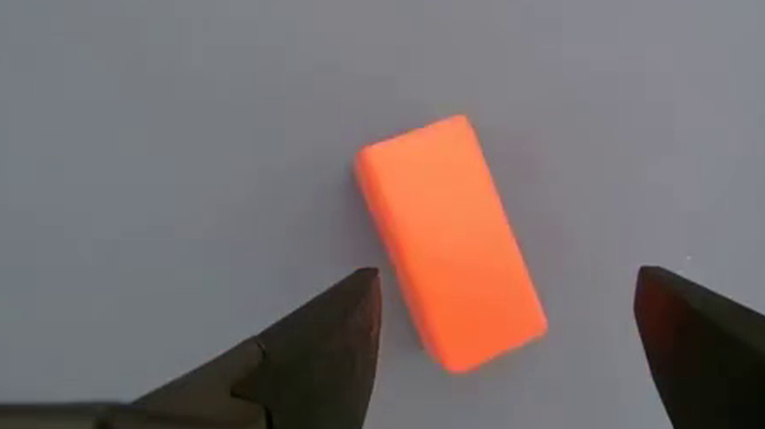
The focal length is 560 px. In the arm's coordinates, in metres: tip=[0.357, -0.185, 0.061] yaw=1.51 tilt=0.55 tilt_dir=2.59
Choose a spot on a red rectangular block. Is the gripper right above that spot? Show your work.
Red rectangular block: pixel (452, 244)
Where the gripper would land: (455, 283)
Gap right in the picture ≈ -0.002 m
Gap up in the picture ≈ 0.010 m
Picture right, in the arm's axes = (cos(yaw), sin(yaw)) = (cos(1.51), sin(1.51)) = (0.061, 0.998)
Picture up, in the arm's axes = (-sin(yaw), cos(yaw)) = (-0.998, 0.061)
Move = gap right × picture right + gap up × picture up = -0.002 × (0.061, 0.998) + 0.010 × (-0.998, 0.061) = (-0.010, -0.001) m
New position = tip + move = (0.357, -0.185) + (-0.010, -0.001) = (0.347, -0.186) m
Length of the move = √((-0.010)² + (-0.001)²) = 0.010 m
Lined up (within 0.02 m)? 0.010 < 0.02, so yes
